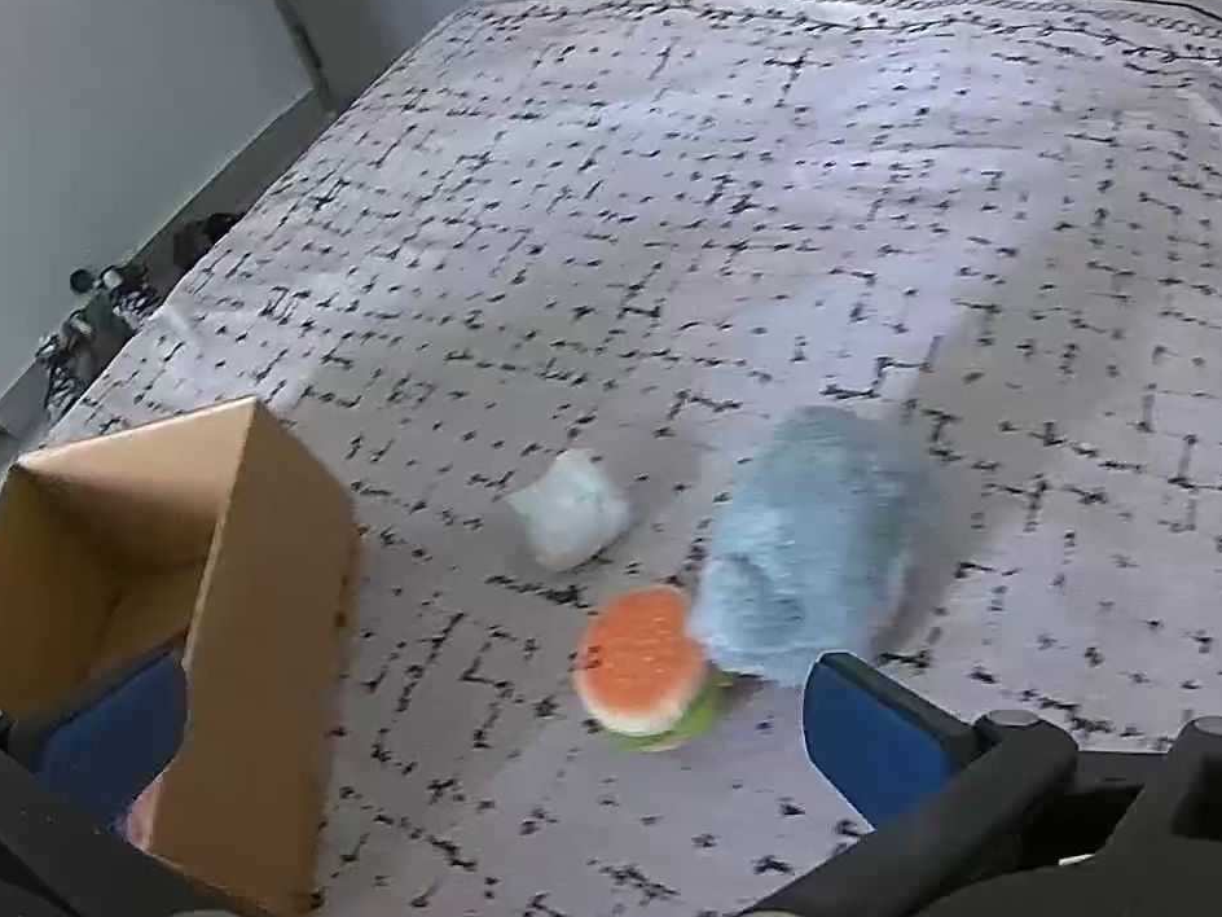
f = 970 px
Q: If this photo were flipped horizontally, left to right, would the lumpy white wad be on the right or left side of the fuzzy pale-blue plush?
A: right
Q: In a horizontally mirrored copy of this shot, the fuzzy pale-blue plush sits on which side of the lumpy white wad, right or left?
A: left
